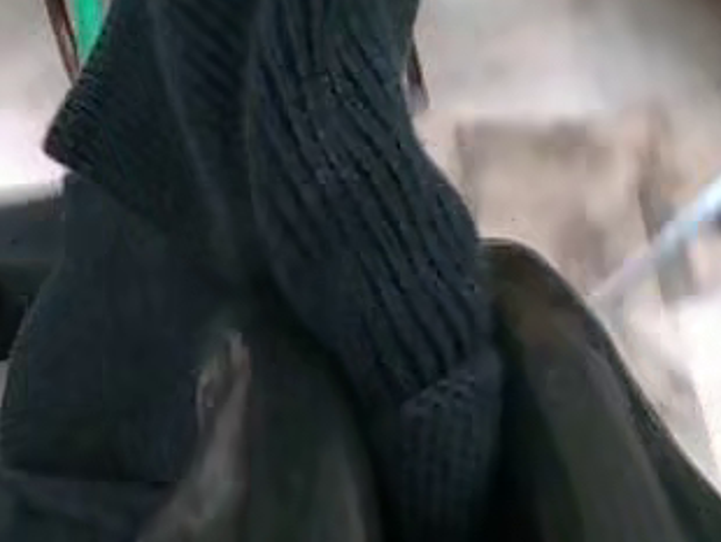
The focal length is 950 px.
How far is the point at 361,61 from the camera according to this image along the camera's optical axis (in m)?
0.066

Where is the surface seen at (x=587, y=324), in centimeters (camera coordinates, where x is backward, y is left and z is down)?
(-7.1, -1.6, 0.4)

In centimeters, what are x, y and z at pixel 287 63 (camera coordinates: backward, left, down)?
(-6.5, 0.5, -1.4)

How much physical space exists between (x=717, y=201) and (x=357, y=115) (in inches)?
37.81

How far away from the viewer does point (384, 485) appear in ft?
0.210

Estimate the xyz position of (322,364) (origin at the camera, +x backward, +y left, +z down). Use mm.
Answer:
(-63, 3, 6)

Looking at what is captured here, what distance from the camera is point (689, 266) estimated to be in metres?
1.283

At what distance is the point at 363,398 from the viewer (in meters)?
0.065

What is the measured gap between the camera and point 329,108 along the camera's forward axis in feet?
0.214

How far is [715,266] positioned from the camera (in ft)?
4.256

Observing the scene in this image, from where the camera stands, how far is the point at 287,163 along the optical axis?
0.215ft

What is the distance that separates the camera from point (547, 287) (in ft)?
0.239

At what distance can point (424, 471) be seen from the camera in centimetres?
6.4
